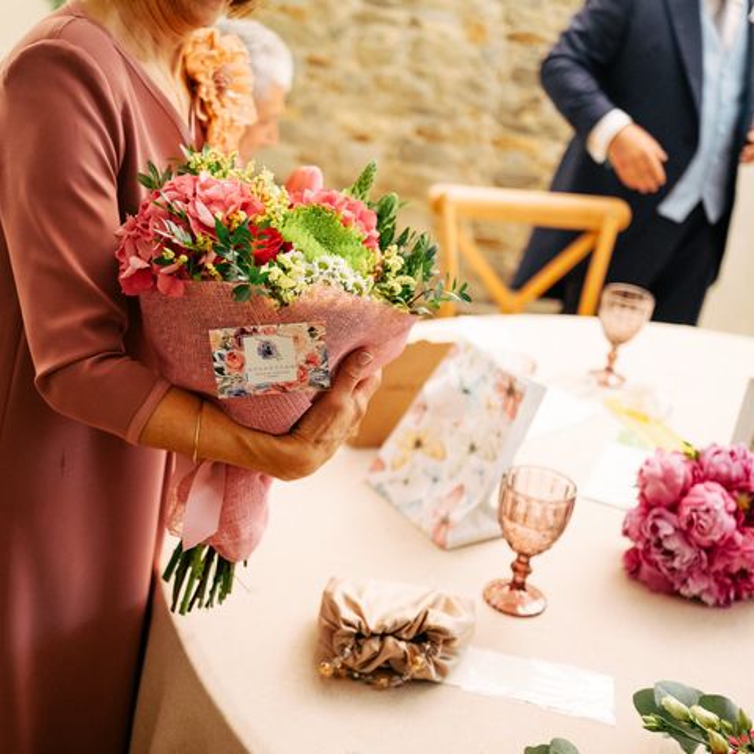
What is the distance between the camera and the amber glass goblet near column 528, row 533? Somewhere near 180 centimetres.
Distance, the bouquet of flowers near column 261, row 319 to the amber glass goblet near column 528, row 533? It comes to 43 centimetres.
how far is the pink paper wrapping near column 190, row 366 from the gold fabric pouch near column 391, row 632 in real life Around 34 centimetres.
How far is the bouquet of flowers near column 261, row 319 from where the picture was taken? Around 157 centimetres.
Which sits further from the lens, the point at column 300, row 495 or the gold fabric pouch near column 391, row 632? My answer is the point at column 300, row 495.
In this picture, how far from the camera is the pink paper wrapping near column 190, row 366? Looks like 162 centimetres.
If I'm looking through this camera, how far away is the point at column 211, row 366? Approximately 161 centimetres.
